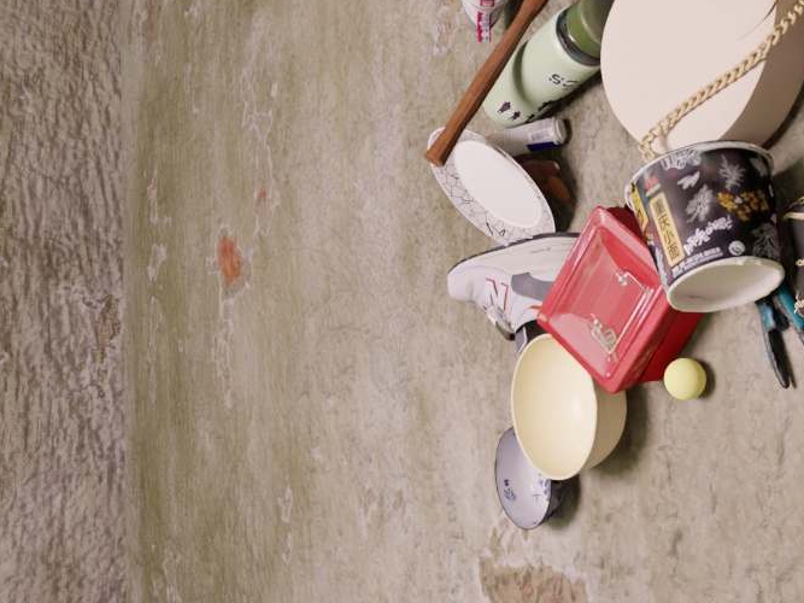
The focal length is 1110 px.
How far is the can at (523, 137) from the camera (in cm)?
128.5
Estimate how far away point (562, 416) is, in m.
1.138
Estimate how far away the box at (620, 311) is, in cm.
110.7
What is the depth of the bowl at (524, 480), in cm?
125.5
